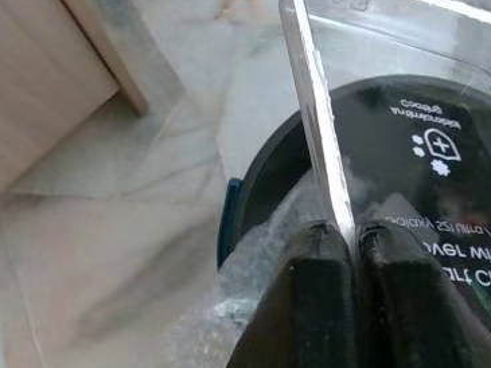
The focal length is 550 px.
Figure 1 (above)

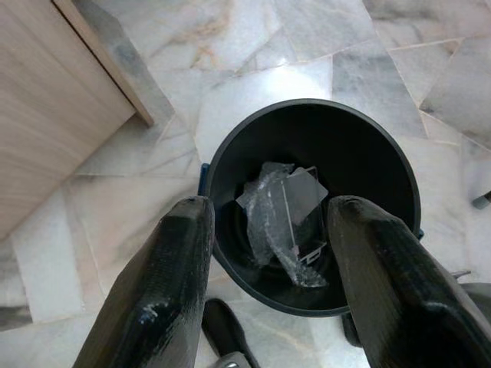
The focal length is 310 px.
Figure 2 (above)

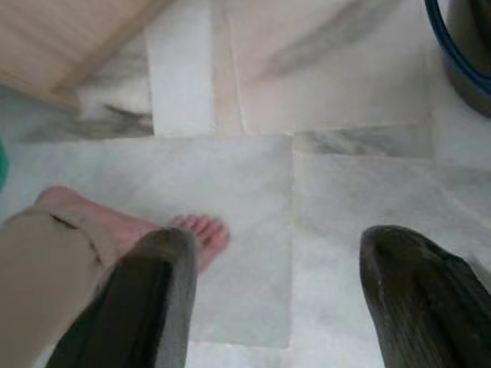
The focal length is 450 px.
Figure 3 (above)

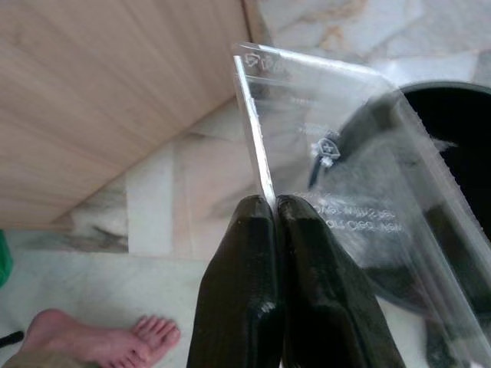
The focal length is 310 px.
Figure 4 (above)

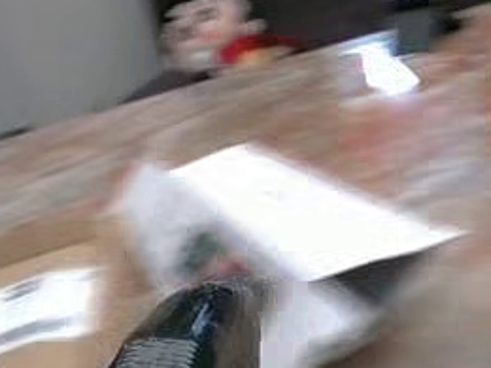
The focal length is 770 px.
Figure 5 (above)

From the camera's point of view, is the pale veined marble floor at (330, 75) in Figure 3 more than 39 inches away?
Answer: No.
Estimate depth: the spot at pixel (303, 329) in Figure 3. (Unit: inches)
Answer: 24.2 inches.
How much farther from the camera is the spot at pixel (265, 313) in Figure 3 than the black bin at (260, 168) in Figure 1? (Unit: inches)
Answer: 8.4 inches.
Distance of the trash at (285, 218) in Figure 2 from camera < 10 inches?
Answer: No.
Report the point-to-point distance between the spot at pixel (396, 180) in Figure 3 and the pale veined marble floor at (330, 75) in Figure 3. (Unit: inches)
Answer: 6.9 inches.
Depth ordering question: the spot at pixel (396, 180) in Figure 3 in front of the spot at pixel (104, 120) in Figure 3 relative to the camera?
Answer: Yes.
